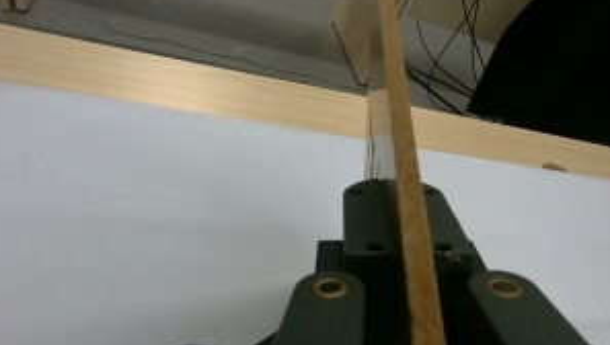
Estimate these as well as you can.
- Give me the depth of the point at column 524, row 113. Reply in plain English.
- Roughly 1.509 m.
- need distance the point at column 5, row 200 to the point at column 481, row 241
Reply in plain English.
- Best guess: 0.282 m.
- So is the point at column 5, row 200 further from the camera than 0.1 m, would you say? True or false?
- True.
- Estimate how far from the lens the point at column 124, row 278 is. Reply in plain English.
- About 0.211 m.
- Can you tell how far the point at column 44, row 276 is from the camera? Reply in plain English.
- I'd estimate 0.201 m.
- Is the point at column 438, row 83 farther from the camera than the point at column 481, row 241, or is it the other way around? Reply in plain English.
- The point at column 438, row 83, it's more distant.
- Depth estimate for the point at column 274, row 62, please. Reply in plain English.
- I'd estimate 1.768 m.
